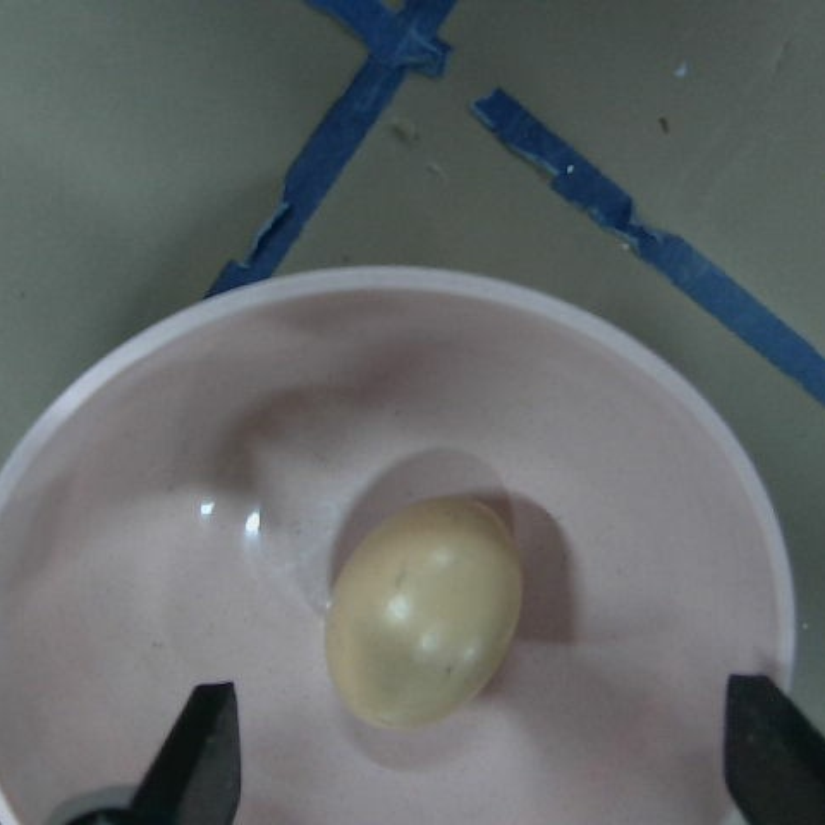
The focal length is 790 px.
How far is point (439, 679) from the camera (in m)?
0.176
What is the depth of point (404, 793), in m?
0.197
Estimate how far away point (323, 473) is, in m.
0.196
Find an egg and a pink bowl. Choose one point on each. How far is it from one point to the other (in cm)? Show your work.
Egg: pixel (421, 617), depth ≈ 17.4 cm
Pink bowl: pixel (165, 528), depth ≈ 18.5 cm
Offset in the image plane ≈ 6.2 cm
Depth offset = 18.5 - 17.4 = 1.1 cm
Distance = √(offset in the image plane² + depth offset²) = √(6.2² + 1.1²) = 6.3 cm
